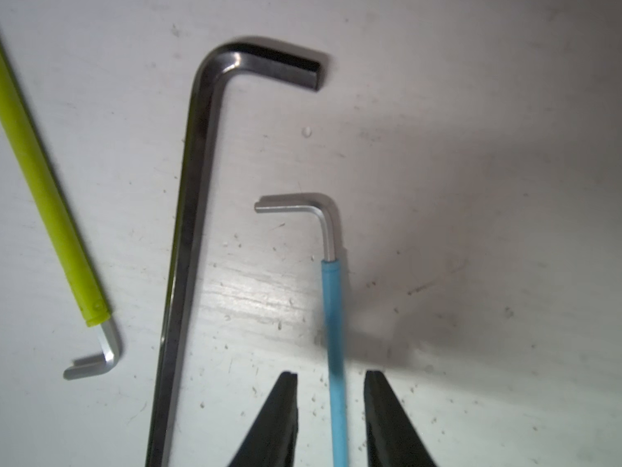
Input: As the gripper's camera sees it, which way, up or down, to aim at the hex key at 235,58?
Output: Up.
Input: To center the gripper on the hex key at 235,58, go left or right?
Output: Left.
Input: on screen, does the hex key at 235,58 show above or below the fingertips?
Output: Above.
